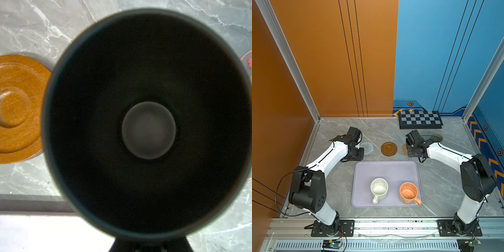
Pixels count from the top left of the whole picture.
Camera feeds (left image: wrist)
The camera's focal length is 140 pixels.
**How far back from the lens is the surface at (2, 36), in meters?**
~0.192 meters

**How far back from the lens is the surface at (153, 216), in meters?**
~0.069 meters

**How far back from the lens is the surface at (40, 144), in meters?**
~0.167 meters

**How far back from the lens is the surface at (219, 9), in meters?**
~0.163 meters

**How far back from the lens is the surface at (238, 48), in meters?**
~0.156 meters

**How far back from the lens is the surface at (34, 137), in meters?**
~0.169 meters

